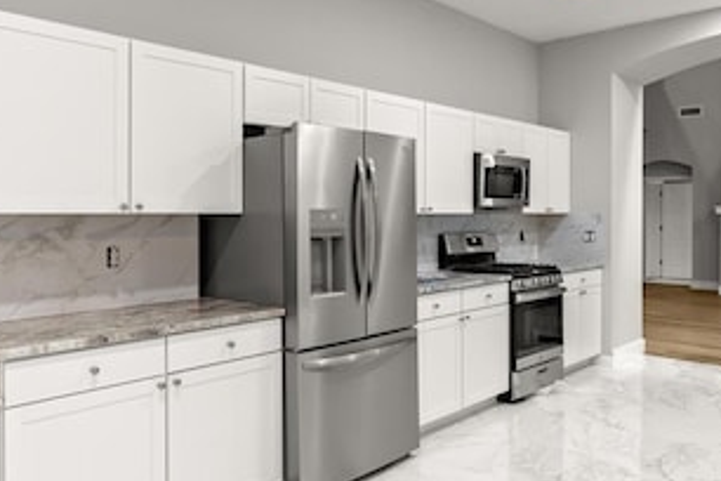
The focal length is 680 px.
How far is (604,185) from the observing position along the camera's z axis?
20.7 feet

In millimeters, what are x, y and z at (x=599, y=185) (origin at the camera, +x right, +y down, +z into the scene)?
(2193, -521, 6334)

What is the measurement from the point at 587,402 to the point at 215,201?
128 inches

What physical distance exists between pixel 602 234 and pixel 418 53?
2.49 metres

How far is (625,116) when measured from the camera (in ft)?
21.2

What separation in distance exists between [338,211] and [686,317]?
7150 mm

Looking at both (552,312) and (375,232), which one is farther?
(552,312)

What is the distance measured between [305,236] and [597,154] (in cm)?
409

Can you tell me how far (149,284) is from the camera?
336 centimetres

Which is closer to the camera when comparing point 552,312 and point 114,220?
point 114,220

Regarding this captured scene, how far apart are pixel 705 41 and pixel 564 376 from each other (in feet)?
9.96

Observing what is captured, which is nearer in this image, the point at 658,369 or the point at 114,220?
the point at 114,220

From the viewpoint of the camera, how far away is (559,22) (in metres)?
6.02

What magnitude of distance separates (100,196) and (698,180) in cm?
1163

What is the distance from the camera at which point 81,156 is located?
2.73 metres

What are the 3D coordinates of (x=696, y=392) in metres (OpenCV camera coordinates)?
(2.55, 1.14, 5.32)

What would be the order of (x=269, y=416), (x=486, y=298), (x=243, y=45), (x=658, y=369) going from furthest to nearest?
(x=658, y=369) > (x=486, y=298) > (x=243, y=45) > (x=269, y=416)

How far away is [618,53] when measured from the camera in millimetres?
6190

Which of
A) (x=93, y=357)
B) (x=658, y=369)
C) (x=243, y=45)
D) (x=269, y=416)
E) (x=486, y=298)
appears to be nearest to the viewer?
(x=93, y=357)

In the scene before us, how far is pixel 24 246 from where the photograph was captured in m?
2.91

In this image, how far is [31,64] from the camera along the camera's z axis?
257cm

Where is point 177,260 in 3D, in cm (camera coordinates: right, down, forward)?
(-94, 10, 349)

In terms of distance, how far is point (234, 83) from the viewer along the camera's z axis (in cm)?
332
